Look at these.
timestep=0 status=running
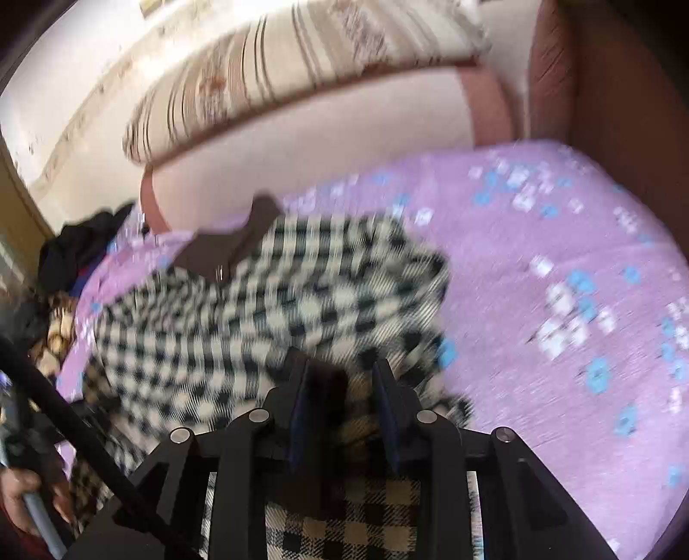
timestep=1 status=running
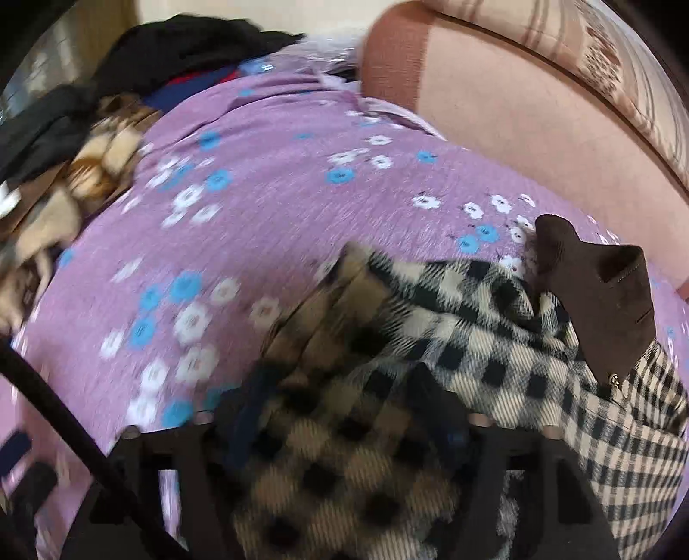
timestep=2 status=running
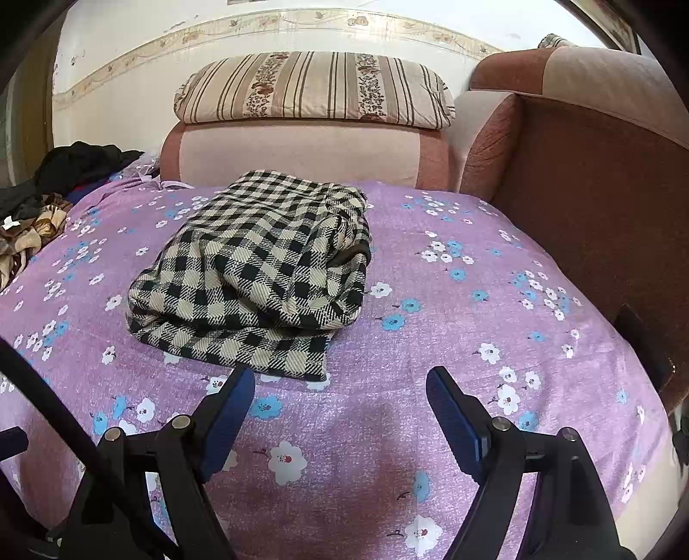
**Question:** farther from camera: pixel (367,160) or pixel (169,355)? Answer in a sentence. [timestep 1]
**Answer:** Looking at pixel (367,160) and pixel (169,355), the one further back is pixel (367,160).

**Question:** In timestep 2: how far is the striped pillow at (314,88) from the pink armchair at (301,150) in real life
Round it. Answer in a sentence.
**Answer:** The vector from the pink armchair at (301,150) to the striped pillow at (314,88) has a length of 17 centimetres.

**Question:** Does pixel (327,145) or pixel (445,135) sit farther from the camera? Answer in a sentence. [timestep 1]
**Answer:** When pixel (327,145) and pixel (445,135) are compared by camera distance, the farther is pixel (445,135).

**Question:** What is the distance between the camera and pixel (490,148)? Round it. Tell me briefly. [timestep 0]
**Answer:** In camera coordinates, pixel (490,148) has a depth of 35 centimetres.

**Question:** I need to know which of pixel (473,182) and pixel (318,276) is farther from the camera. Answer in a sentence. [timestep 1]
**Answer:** Given pixel (473,182) and pixel (318,276), the farther one from the lens is pixel (473,182).

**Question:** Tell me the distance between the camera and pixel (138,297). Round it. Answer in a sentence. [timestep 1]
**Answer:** The estimated depth of pixel (138,297) from the camera is 14 centimetres.

